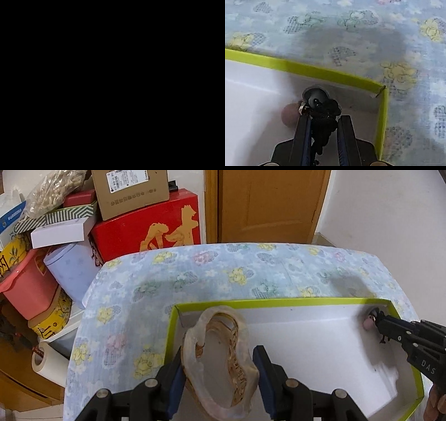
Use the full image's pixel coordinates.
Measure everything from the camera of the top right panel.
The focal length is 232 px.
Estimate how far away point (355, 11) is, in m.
0.213
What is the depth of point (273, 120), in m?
0.146
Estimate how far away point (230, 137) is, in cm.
14.0
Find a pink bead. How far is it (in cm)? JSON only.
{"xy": [289, 113], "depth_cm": 14.0}
